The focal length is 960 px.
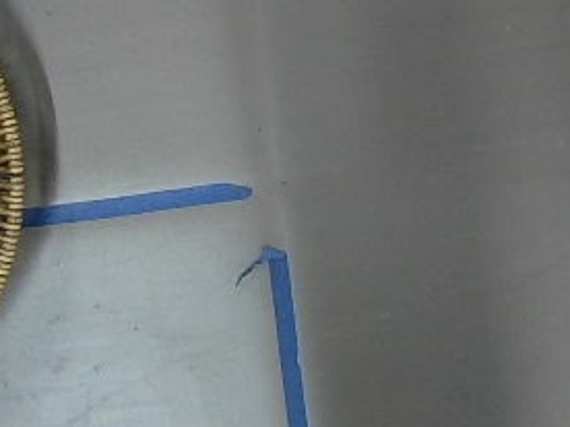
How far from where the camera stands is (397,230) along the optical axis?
0.488 meters

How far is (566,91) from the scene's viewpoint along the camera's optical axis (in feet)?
1.591

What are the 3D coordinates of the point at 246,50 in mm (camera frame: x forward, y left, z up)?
(478, 19, 82)

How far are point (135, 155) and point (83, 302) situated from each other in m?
0.080

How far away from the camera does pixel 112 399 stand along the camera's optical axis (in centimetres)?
49.0

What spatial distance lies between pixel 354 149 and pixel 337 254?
5.4 centimetres

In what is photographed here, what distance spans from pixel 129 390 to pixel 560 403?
0.222 m

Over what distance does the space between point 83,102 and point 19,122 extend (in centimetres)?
3.4

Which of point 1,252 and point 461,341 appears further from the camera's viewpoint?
point 461,341

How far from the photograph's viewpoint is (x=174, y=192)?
48.3 cm

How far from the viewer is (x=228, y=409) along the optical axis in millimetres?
492

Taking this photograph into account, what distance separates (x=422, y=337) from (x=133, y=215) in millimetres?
160

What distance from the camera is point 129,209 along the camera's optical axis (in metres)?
0.483

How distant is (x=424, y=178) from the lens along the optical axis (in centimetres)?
48.6

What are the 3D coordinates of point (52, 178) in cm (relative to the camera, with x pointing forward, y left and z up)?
(48.0, 11.8, 1.8)

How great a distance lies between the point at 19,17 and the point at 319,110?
157mm

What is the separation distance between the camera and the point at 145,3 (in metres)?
0.475

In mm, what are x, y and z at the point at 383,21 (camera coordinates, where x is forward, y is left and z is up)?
(479, -49, 96)

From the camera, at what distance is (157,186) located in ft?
1.582
